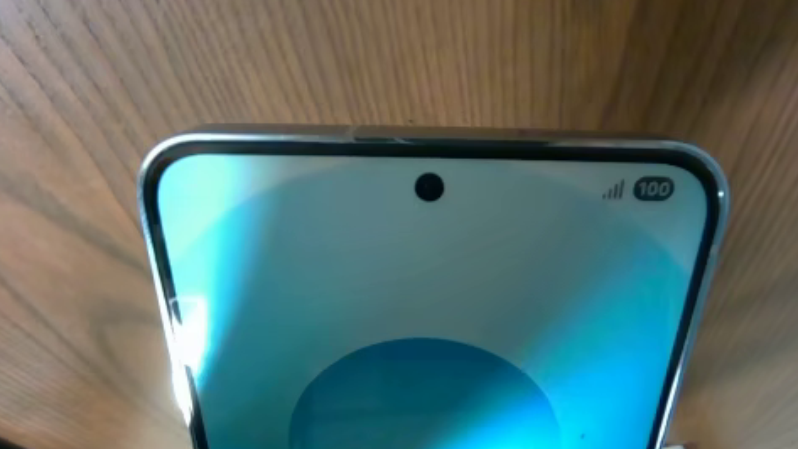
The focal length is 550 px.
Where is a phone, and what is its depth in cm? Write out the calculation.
Pixel: (434, 289)
Endpoints: (174, 366), (682, 366)
Span in pixels = 682 - 174 = 508 px
Actual span: about 7.1 cm
Depth = focal length * actual span / span in pixels = 550 * 7.1 / 508 = 7.7 cm
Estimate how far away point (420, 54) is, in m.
0.175
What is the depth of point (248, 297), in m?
0.073
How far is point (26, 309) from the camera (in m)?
0.263
